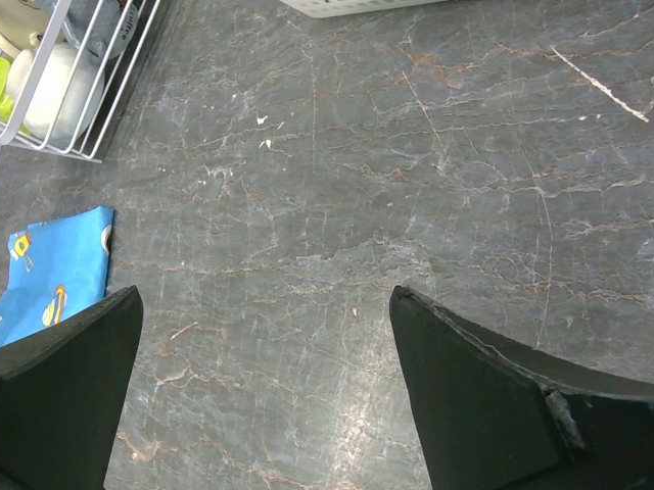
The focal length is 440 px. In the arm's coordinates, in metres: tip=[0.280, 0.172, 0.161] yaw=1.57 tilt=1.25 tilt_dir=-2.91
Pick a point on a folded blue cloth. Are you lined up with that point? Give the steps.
Folded blue cloth: at (58, 271)
Going straight down, the gripper lands at: (405, 333)
Offset right in the picture ≈ -0.368 m
Offset up in the picture ≈ 0.084 m
Picture right, in the arm's axes = (cos(yaw), sin(yaw)) = (cos(1.57), sin(1.57)) = (0.001, 1.000)
Picture up, in the arm's axes = (-sin(yaw), cos(yaw)) = (-1.000, 0.001)
Move = offset right × picture right + offset up × picture up = -0.368 × (0.001, 1.000) + 0.084 × (-1.000, 0.001) = (-0.084, -0.368) m
New position = tip + move = (0.280, 0.172) + (-0.084, -0.368) = (0.196, -0.196) m
Length of the move = √((-0.084)² + (-0.368)²) = 0.377 m
Lined up (within 0.02 m)? 0.377 ≥ 0.02, so no
